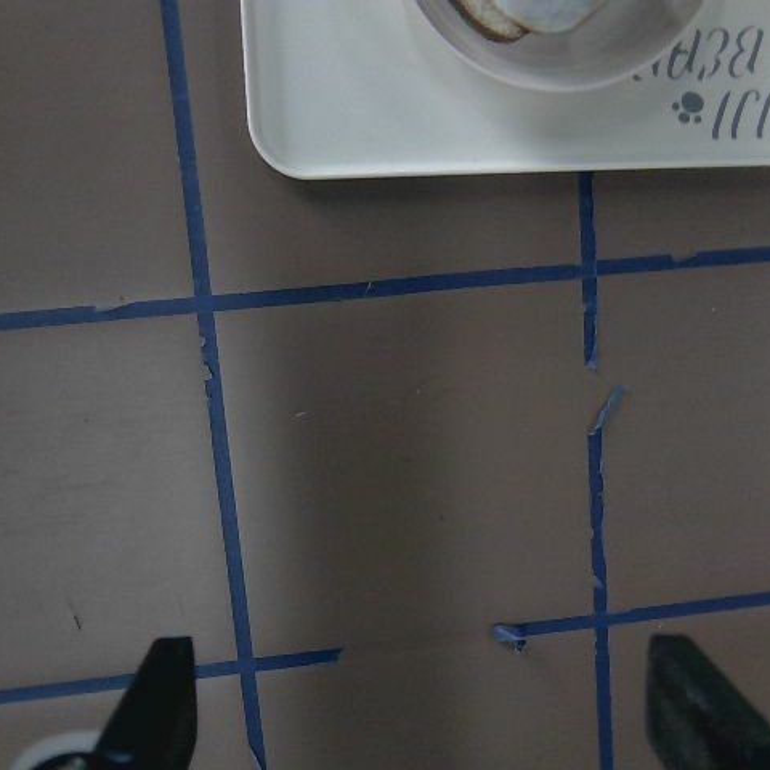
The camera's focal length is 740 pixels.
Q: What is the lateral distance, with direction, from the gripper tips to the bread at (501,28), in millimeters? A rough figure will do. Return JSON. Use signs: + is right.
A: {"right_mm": 70}
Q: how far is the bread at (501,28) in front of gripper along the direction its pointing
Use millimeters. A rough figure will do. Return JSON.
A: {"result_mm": 307}
